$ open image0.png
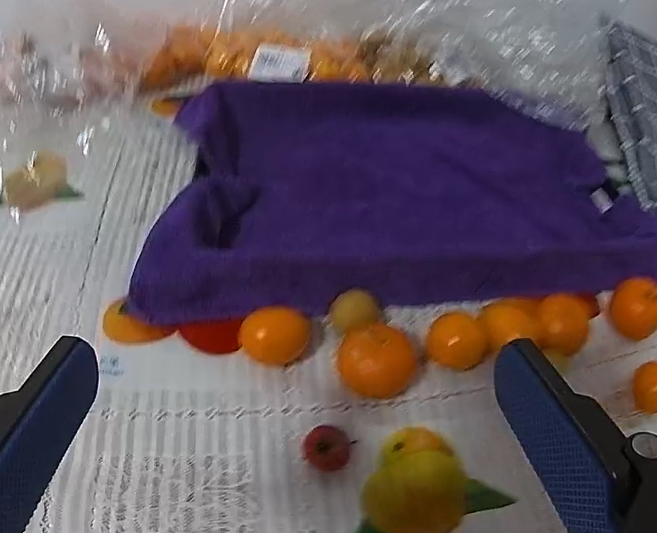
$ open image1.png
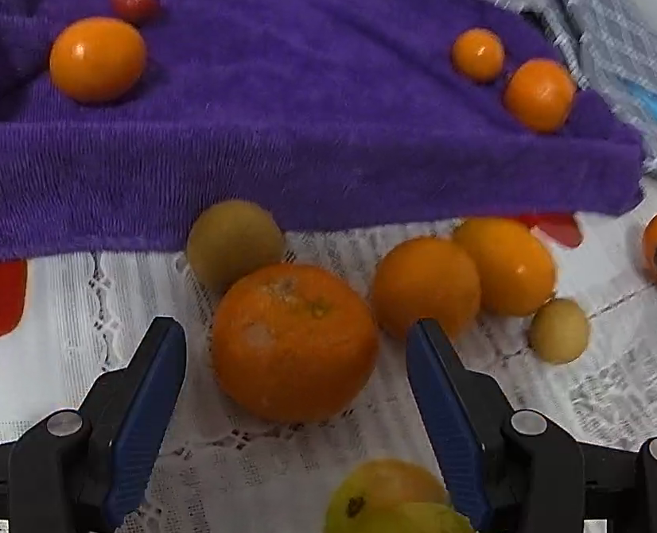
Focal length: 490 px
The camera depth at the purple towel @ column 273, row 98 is 19.6 centimetres.
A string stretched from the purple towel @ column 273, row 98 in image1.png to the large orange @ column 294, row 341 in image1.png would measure 12.5 centimetres.
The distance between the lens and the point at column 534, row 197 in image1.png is 21.1 centimetres.
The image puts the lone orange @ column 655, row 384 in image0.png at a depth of 24.2 centimetres.
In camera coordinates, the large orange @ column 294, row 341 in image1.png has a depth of 10.8 centimetres.
